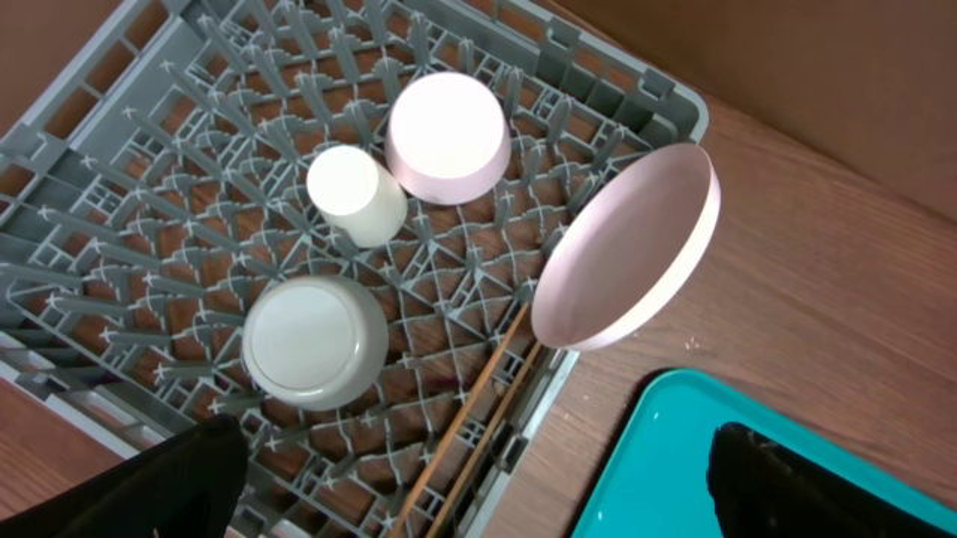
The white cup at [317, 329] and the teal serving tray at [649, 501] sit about 0.340 metres from each other.
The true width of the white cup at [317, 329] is 0.112 metres.
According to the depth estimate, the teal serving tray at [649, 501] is 0.452 metres from the camera.
